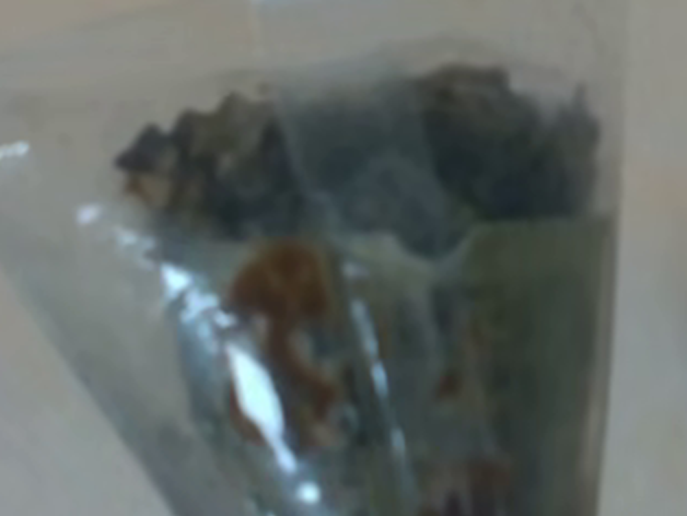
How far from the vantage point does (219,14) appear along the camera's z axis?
23.3 centimetres

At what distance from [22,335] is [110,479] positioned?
1.27 inches

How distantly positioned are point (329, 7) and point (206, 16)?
0.02 metres

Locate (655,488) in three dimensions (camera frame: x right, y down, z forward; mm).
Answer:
(56, 42, 238)

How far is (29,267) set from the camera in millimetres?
246

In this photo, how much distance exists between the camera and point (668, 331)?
232 millimetres

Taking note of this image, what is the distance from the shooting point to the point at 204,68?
0.768ft

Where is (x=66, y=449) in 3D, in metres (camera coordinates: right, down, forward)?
(-0.053, 0.037, 0.256)

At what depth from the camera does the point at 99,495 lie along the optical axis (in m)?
0.26

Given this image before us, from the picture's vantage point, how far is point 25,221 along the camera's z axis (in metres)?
0.24

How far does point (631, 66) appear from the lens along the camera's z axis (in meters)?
0.22

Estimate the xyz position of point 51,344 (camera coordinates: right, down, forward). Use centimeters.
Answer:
(-5.5, 1.6, 25.0)

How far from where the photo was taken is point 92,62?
23.9cm

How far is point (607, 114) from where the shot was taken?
226mm

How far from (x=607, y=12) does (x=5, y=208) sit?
0.11 m

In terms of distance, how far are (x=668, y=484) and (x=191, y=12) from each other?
0.12 metres
